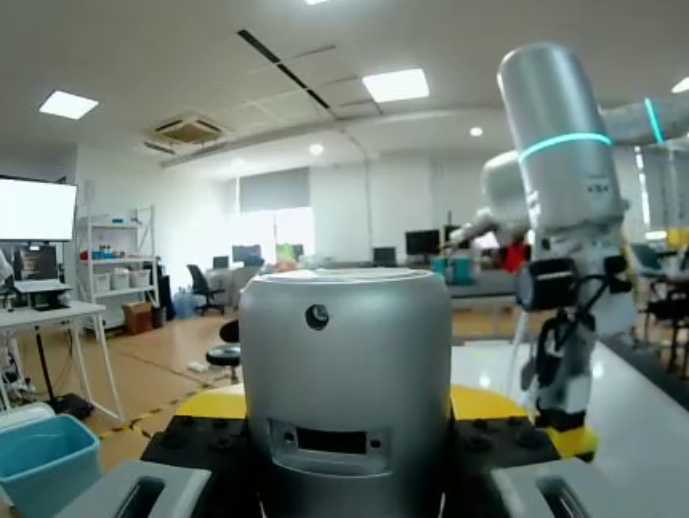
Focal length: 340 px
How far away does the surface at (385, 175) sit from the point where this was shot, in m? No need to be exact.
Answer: I'd estimate 5.16 m.
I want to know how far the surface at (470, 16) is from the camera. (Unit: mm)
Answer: It's 1917 mm away.
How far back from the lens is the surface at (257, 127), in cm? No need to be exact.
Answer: Somewhere near 415 cm.
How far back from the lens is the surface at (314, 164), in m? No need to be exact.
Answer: The camera is 5.37 m from the surface at (314, 164).
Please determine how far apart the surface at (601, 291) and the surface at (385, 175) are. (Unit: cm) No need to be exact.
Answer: 514 cm or so.
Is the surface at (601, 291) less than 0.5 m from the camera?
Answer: yes
